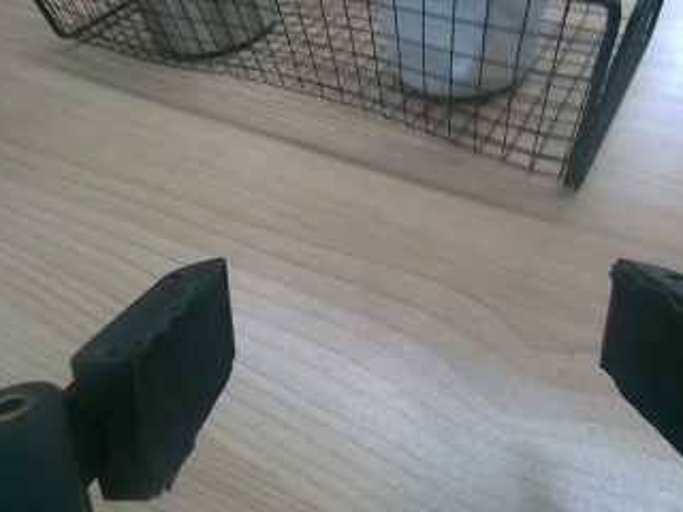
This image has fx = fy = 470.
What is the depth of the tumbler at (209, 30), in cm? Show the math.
Actual size ≈ 7.5 cm
Opposite edges: (150, 30), (267, 30)
Size in the image = 267 − 150 = 117 px
Distance = focal length × actual size ÷ size in the image = 470 × 7.5 ÷ 117 = 30.1 cm
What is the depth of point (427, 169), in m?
0.217
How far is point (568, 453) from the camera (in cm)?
13.7
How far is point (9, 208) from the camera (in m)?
0.233
